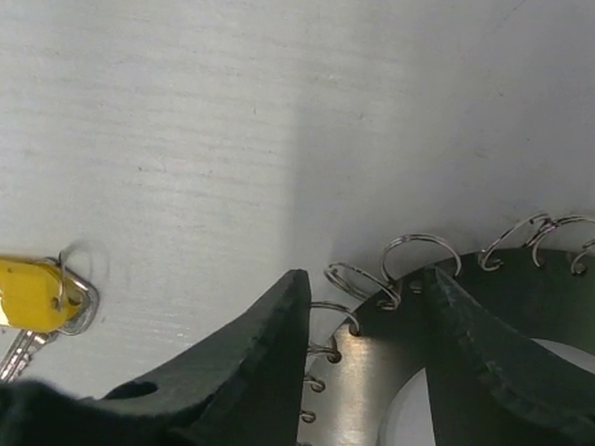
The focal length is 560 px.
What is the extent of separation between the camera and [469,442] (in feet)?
0.26

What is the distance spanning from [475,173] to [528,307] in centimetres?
4.2

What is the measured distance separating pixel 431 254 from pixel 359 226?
0.02m

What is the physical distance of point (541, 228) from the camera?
0.487 feet

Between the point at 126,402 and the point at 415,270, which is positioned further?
the point at 415,270

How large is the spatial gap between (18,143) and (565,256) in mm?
164

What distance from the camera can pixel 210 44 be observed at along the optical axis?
15.8cm

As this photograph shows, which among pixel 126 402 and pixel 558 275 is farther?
pixel 558 275

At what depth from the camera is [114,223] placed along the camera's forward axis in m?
0.18

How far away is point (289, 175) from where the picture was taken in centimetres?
16.2

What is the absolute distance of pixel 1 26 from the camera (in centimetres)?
17.0

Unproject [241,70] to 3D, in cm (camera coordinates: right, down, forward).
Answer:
(-1.5, -4.2, 15.7)

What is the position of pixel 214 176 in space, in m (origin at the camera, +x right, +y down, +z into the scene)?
(-0.024, -0.013, 0.168)

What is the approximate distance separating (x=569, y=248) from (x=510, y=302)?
0.075 feet

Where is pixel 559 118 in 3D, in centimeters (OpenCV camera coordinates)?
(7.0, -2.8, 14.1)

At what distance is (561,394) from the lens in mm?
67

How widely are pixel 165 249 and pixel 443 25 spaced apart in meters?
0.10

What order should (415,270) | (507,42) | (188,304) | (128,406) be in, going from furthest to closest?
1. (188,304)
2. (415,270)
3. (507,42)
4. (128,406)

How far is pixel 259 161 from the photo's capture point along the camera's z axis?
0.16 metres

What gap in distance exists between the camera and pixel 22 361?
0.20 metres

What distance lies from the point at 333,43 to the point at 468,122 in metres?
0.04

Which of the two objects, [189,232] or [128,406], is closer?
[128,406]

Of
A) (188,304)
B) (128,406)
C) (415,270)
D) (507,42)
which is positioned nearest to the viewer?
(128,406)
